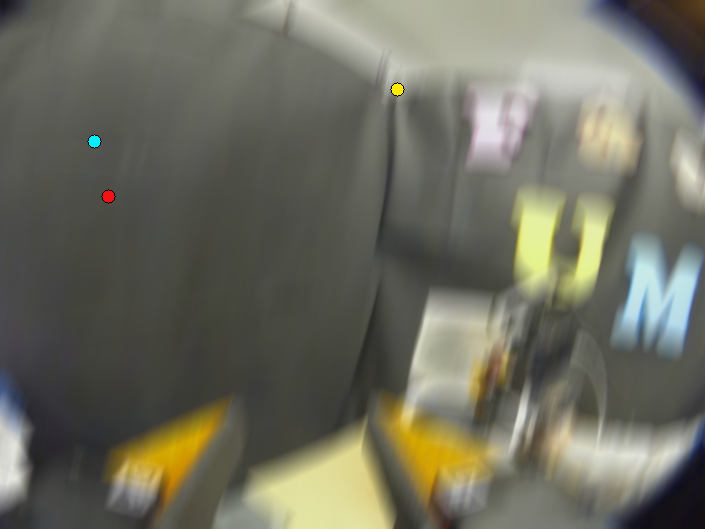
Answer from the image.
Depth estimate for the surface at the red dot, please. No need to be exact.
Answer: Approximately 47 centimeters
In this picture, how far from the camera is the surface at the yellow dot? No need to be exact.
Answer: Approximately 124 centimeters
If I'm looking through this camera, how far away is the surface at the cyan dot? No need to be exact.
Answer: Approximately 41 centimeters
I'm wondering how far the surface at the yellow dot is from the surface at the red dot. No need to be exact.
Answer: Approximately 136 centimeters
